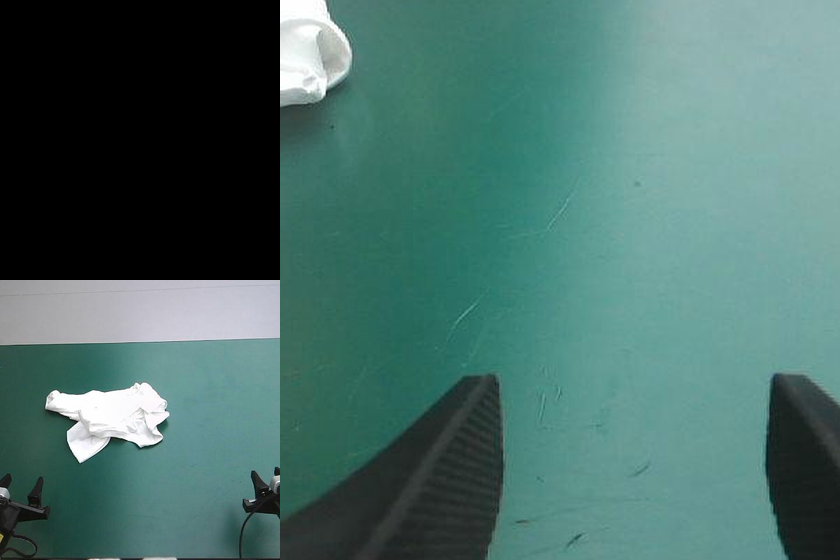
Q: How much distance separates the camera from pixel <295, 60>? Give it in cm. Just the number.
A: 39.7
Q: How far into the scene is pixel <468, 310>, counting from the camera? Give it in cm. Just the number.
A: 30.3
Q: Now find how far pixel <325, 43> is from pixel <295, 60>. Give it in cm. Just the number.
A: 2.0
